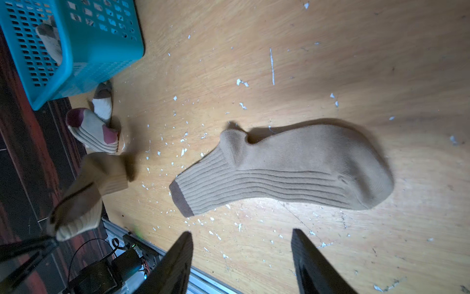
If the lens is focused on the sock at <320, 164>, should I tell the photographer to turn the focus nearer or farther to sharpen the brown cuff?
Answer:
farther
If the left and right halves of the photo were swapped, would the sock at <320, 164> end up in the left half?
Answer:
yes
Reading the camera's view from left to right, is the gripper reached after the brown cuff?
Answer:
yes
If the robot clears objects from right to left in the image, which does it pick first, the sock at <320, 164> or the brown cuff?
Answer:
the sock
